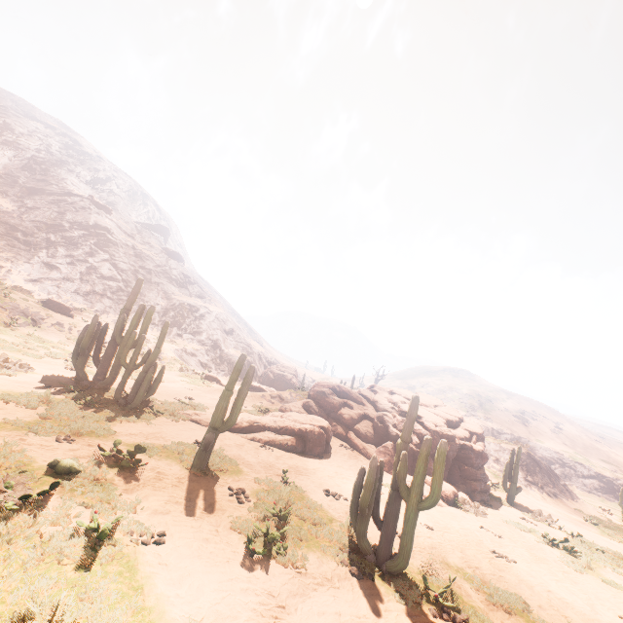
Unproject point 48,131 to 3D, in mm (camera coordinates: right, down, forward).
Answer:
(-56900, -38810, 67312)

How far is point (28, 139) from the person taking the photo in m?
60.9

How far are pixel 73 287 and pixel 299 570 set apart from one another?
43853mm

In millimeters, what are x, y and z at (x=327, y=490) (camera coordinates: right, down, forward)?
(549, 6102, 10641)

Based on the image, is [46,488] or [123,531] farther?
[46,488]

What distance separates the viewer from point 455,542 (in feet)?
32.2

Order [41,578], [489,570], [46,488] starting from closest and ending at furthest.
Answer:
[41,578] → [46,488] → [489,570]

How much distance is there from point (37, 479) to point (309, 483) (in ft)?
25.3

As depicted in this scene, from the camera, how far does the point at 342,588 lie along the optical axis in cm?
584

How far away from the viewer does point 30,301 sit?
1022 inches

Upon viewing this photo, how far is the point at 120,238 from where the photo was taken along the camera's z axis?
52.1 m

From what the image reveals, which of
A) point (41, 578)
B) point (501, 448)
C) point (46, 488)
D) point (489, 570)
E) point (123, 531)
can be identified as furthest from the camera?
point (501, 448)

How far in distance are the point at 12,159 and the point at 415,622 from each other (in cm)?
8284

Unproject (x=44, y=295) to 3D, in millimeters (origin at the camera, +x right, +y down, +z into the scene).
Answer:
(-29085, -1748, 33906)

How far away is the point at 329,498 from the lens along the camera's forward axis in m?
10.2

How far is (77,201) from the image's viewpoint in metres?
53.7

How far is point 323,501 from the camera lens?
9.80 m

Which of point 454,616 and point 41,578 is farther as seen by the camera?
point 454,616

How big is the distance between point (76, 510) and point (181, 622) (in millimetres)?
3025

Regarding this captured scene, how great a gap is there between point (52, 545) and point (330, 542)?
18.1 feet

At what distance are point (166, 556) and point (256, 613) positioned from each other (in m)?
1.75

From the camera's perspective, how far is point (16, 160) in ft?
187
